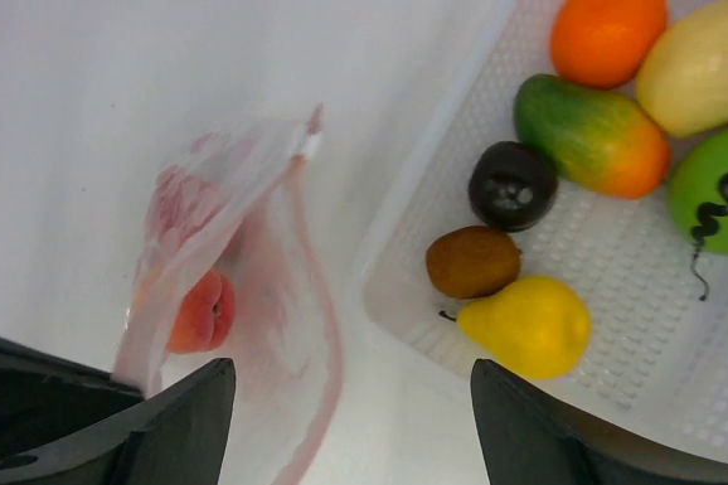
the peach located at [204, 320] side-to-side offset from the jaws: left: 117 millimetres
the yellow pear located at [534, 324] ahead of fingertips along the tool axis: 118 millimetres
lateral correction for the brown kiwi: right
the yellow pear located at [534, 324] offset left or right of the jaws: right: 119 millimetres
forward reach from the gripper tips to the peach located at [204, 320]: 161 millimetres
